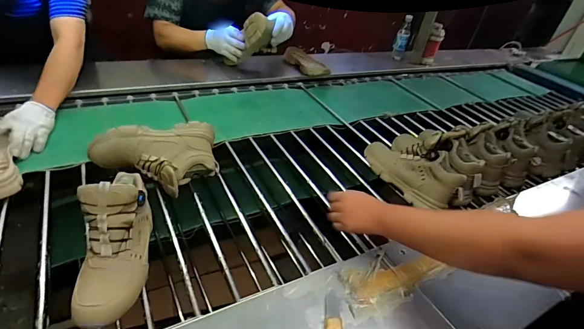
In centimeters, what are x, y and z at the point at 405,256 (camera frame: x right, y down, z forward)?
(22.0, 17.7, 66.2)

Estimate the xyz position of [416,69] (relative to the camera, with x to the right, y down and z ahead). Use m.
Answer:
(0.601, -0.458, 1.656)

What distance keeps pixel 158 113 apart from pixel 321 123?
20.25 inches

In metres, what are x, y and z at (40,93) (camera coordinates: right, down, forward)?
(-0.664, -0.188, 0.905)

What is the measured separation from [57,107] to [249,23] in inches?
25.33

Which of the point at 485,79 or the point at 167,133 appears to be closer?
the point at 167,133

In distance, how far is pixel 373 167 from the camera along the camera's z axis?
89.8 centimetres

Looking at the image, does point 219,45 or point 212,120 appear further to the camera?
point 219,45

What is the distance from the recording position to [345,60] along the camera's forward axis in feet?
5.604

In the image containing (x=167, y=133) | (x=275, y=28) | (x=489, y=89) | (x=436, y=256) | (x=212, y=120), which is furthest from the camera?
(x=489, y=89)

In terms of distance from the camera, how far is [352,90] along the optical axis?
1.406 meters

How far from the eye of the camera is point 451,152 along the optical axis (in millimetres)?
834

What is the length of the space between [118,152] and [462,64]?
1.806m

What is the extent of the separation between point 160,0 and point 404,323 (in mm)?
1373

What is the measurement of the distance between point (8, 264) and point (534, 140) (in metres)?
1.439

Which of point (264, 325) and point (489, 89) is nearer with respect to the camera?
point (264, 325)

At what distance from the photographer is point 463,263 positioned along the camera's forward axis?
1.775 ft

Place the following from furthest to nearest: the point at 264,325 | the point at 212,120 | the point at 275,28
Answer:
the point at 275,28 > the point at 212,120 > the point at 264,325

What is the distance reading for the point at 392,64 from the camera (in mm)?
1680

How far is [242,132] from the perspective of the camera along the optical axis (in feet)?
3.373

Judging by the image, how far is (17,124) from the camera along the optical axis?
0.796 metres

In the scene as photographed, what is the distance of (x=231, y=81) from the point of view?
1221 millimetres

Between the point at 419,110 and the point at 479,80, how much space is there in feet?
2.098
